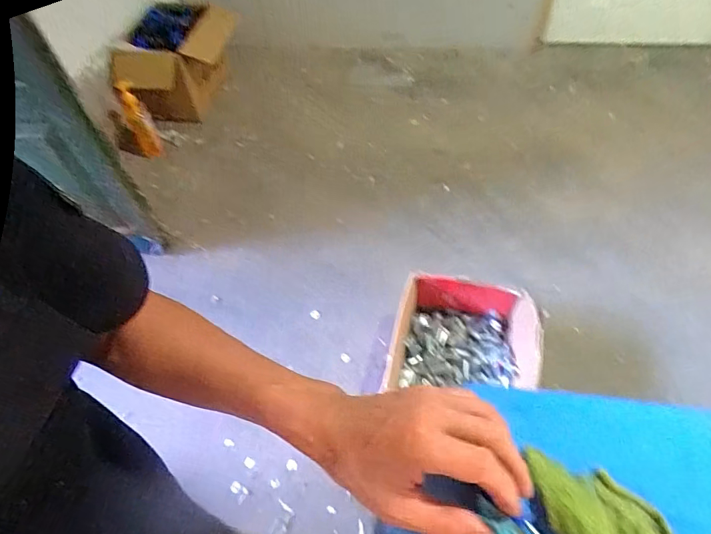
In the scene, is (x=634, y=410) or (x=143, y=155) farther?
(x=143, y=155)

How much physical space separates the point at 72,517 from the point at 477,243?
113.9cm

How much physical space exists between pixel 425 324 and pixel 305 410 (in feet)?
2.600

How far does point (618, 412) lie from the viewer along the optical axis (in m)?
0.379

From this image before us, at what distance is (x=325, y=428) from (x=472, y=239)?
1080mm

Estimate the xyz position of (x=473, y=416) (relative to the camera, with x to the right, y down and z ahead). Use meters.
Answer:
(0.081, 0.102, 0.300)

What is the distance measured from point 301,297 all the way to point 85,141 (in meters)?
0.635

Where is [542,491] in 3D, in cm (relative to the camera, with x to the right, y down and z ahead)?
(14.1, 16.9, 33.2)

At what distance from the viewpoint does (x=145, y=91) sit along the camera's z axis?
1762 mm

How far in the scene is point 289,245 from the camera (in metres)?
1.322

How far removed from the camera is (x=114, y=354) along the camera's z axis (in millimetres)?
379

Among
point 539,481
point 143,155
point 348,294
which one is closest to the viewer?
point 539,481

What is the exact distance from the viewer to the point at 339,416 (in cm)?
32.9

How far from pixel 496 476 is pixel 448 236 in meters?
1.111

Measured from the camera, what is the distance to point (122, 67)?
169.6 cm

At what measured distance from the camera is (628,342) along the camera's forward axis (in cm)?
107.4

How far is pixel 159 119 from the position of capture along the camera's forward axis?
1.775 m

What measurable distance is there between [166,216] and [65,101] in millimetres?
508

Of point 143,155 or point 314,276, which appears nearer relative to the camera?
point 314,276

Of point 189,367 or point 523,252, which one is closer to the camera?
point 189,367

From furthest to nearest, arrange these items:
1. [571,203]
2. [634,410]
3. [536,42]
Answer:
1. [536,42]
2. [571,203]
3. [634,410]

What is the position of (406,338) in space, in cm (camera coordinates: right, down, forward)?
(12.4, 17.5, 107.5)

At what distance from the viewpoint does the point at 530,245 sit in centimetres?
129.3
